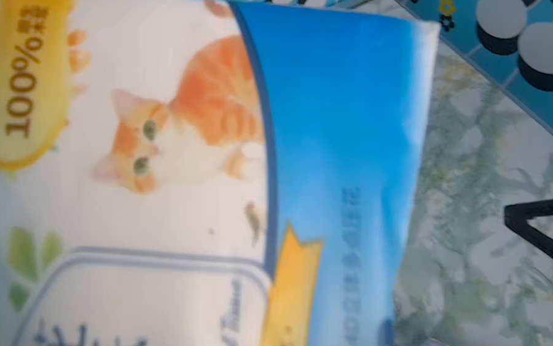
Quick one: depth of pixel [99, 256] (cm)?
6 centimetres.

Tell me if pixel [235, 224] is nearer to the camera than 10 centimetres.
Yes.

For this image, determine the depth of pixel [71, 58]. Answer in cm.
6 centimetres.

